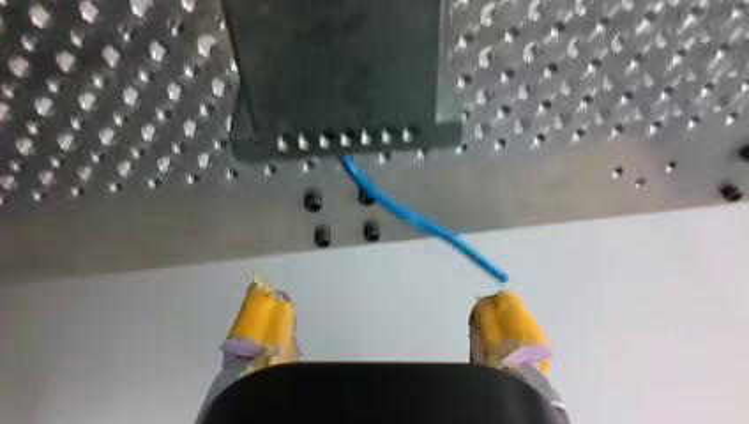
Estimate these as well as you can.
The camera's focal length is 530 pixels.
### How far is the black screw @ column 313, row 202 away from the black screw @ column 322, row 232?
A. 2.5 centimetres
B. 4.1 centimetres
A

